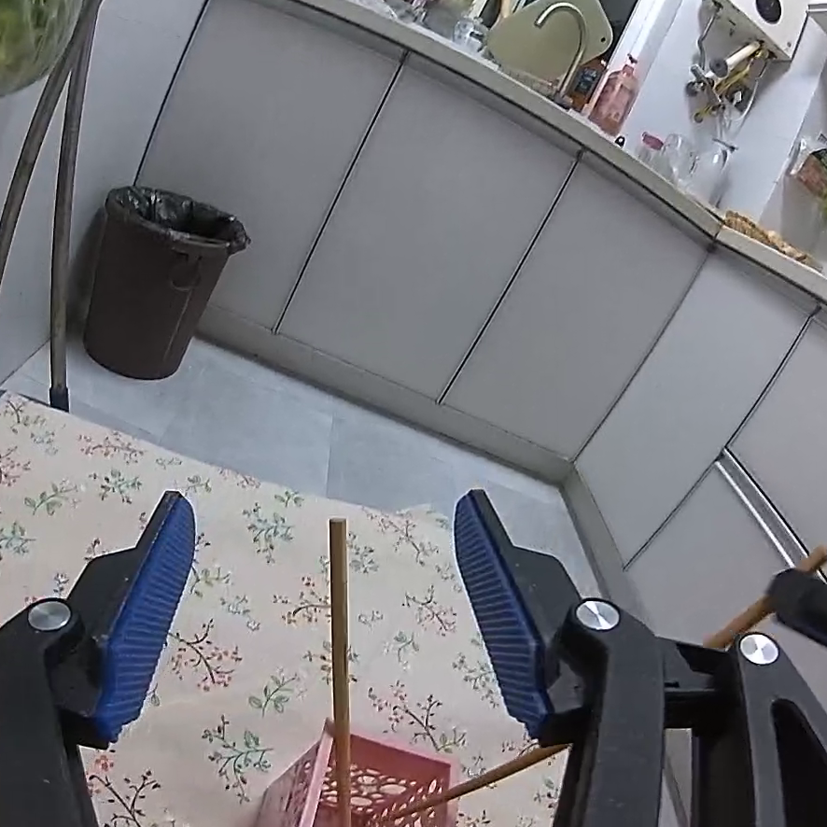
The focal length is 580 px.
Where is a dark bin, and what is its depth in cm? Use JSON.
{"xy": [166, 246], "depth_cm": 91.2}
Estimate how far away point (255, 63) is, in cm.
101.1
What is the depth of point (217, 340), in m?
1.278
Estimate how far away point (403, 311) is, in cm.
122.7
